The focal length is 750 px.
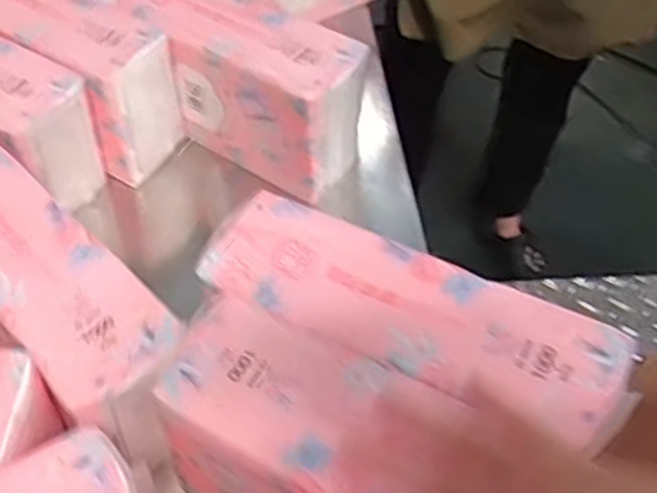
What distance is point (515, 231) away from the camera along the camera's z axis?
165.6 cm

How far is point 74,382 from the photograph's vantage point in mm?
440

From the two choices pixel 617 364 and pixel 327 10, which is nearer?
pixel 617 364

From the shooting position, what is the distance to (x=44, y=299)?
0.469 meters

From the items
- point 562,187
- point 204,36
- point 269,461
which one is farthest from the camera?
point 562,187

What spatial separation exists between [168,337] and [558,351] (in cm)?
23.0

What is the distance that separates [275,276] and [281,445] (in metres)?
0.115

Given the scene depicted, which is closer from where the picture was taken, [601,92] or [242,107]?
[242,107]

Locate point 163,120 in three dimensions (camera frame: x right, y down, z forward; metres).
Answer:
(-0.155, -0.118, 0.687)

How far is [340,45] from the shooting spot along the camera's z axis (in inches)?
25.21

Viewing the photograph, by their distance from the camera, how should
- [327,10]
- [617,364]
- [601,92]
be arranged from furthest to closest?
[601,92], [327,10], [617,364]

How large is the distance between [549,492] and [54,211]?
36.0cm

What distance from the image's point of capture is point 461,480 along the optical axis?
14.51 inches

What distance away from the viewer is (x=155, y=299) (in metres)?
0.478

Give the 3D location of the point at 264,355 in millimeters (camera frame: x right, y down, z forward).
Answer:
(-40, 65, 456)

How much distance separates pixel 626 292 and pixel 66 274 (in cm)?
82.1

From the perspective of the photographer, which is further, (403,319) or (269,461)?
(403,319)

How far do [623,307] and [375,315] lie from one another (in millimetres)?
685

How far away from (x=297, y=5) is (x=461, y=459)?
0.587 meters

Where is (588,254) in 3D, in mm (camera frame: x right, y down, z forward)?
(537, 14, 1685)

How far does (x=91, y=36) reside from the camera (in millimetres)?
631

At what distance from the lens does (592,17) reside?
1077mm

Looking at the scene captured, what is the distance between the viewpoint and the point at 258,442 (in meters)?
0.420
